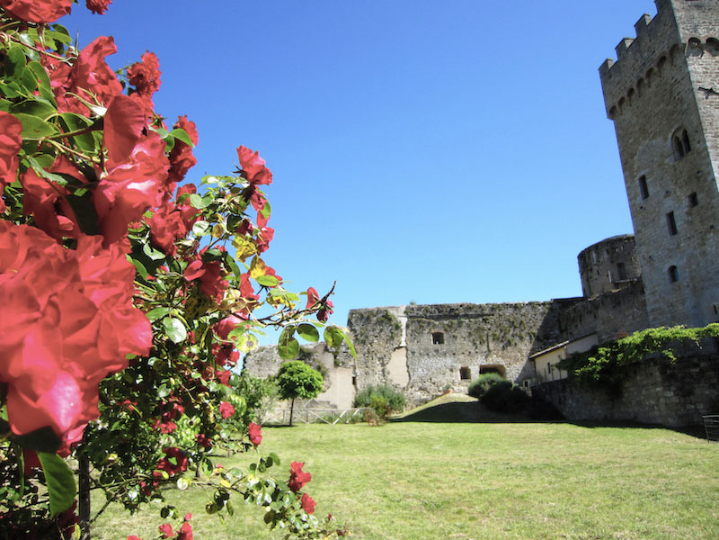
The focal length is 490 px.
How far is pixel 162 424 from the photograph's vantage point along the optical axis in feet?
8.81

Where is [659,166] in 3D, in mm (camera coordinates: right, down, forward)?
(10436, -3614, 16922)

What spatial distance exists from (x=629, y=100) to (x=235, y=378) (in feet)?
67.6

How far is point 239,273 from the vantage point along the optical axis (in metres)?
1.38

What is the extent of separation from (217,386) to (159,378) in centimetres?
23

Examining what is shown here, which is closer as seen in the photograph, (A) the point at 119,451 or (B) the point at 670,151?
(A) the point at 119,451

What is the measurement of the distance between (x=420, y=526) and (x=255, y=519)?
205 centimetres

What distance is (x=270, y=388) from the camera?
15688 mm

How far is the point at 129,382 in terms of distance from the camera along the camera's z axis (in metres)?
1.63

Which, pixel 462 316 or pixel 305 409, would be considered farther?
pixel 462 316

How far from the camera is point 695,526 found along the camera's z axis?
4.83 meters

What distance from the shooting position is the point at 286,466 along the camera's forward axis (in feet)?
30.9

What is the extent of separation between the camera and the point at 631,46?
18.0 metres

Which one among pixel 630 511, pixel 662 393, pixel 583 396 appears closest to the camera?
pixel 630 511

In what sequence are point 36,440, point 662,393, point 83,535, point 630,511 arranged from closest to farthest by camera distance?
point 36,440, point 83,535, point 630,511, point 662,393

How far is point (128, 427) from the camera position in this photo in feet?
7.60

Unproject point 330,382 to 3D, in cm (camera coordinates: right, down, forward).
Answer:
(-139, 534, 2319)

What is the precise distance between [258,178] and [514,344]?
24.5 m

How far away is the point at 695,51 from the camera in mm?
15812

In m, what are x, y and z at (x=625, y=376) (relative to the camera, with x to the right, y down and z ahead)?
(7.46, 2.98, 13.61)

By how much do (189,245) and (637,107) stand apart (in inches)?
812

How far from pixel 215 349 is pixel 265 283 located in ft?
1.62
